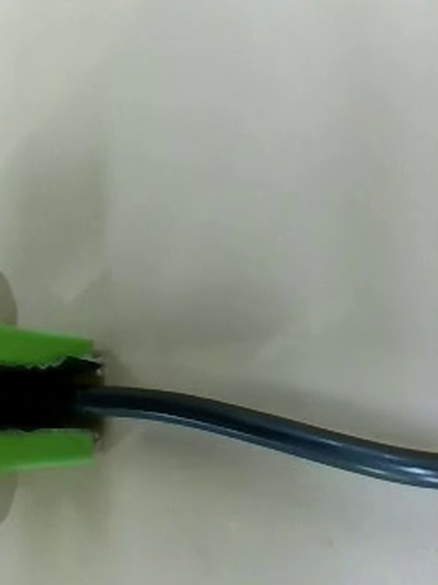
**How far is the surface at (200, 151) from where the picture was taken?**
6.2 in

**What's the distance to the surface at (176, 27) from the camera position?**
6.6 in

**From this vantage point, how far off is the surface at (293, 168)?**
5.8 in

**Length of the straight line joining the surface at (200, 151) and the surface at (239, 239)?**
1.0 in

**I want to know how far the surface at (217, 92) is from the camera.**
6.2 in

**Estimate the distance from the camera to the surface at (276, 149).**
5.9 in

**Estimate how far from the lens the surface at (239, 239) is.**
5.9 in

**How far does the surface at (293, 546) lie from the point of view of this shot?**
5.2 in

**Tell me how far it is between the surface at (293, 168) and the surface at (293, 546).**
3.2 in

